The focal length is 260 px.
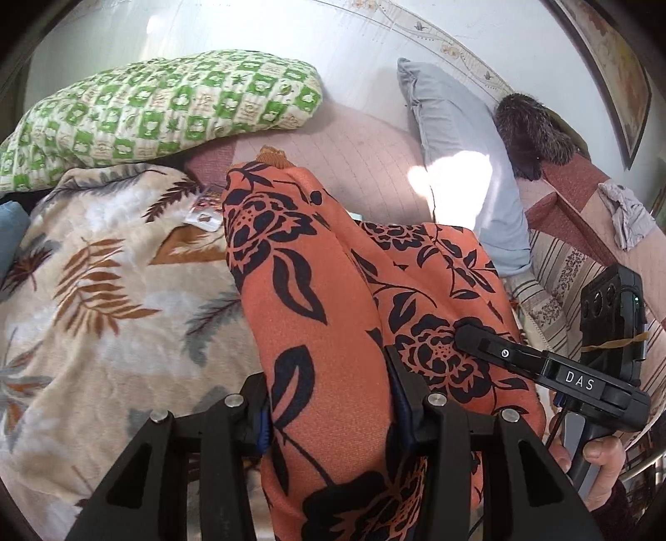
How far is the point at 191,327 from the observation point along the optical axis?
23.6cm

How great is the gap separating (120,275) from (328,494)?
1.009 ft

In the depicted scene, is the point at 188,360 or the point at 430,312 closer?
the point at 430,312

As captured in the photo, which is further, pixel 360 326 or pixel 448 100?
pixel 448 100

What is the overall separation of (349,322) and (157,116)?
392mm

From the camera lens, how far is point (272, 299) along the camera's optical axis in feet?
0.332

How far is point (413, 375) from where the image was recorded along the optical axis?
9.5 centimetres

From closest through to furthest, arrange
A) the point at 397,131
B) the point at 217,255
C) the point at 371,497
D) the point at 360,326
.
the point at 371,497
the point at 360,326
the point at 217,255
the point at 397,131

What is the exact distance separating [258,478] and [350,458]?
0.151 m

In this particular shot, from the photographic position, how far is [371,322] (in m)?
0.106

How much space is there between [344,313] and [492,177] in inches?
23.77

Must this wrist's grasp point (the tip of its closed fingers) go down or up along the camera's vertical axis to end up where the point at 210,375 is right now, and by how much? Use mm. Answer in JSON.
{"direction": "down", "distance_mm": 49}

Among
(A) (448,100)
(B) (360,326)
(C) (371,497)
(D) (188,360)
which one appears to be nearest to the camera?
(C) (371,497)

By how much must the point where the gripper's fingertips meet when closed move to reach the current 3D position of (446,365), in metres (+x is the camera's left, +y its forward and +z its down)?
(-0.076, 0.023, 0.018)

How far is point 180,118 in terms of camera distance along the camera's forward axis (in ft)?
0.862

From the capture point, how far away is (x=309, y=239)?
4.66 inches

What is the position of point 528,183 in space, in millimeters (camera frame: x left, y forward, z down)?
(-657, 616, -345)

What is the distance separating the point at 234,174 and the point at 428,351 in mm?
183

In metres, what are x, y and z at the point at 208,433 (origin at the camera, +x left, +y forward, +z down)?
(0.038, 0.062, 0.045)

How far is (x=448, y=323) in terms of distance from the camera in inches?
6.71

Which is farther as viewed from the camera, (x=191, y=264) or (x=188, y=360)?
(x=191, y=264)

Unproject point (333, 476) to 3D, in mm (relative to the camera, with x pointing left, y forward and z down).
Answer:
(0, 65, 60)

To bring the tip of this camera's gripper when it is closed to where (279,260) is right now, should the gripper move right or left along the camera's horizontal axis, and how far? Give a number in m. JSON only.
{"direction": "left", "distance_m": 0.023}

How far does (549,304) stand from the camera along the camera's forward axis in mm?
529

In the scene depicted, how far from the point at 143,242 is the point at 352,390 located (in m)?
0.329

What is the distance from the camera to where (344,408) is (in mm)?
75

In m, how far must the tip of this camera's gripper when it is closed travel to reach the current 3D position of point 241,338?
0.157
